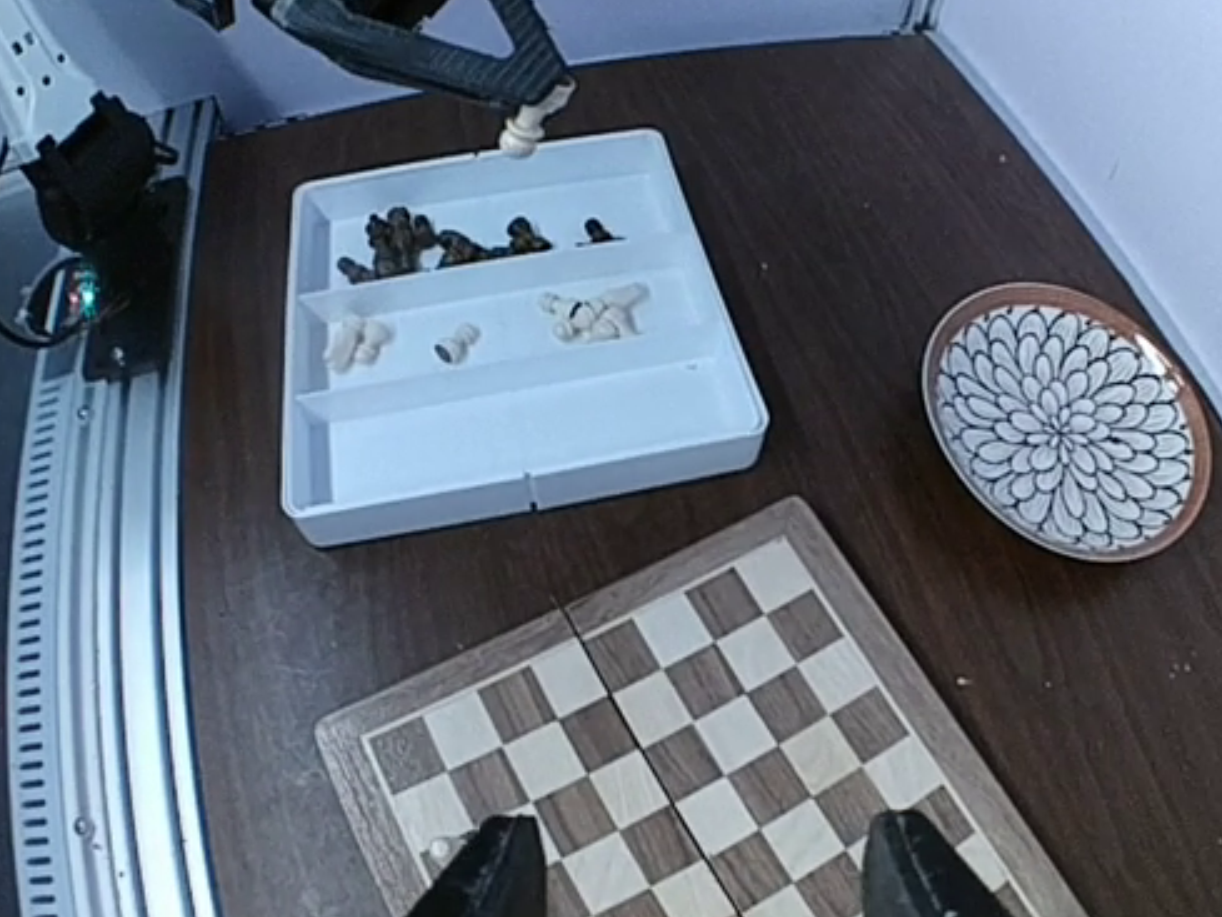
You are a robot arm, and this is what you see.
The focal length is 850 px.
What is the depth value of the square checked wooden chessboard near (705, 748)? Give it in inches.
15.0 in
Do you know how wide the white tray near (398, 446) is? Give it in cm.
27.0 cm
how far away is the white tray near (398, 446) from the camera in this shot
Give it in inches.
19.0 in
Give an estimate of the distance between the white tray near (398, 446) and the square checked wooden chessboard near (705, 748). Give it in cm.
24.9 cm
